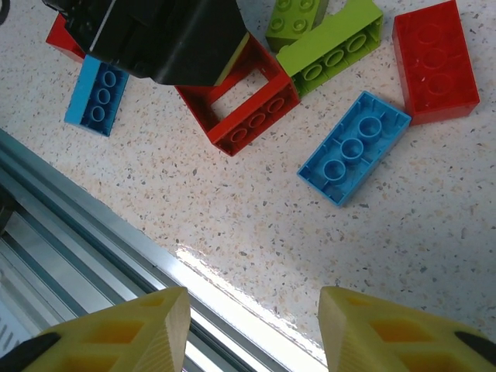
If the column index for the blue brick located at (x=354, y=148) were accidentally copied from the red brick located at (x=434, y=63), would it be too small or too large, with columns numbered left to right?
too large
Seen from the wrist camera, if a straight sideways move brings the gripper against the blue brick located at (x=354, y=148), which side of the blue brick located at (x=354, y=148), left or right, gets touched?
left
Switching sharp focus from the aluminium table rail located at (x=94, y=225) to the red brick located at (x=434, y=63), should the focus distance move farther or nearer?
nearer
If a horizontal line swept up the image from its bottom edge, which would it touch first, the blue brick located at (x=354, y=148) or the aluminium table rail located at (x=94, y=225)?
the aluminium table rail
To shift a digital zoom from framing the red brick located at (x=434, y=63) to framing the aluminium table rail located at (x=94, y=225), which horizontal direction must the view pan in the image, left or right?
left
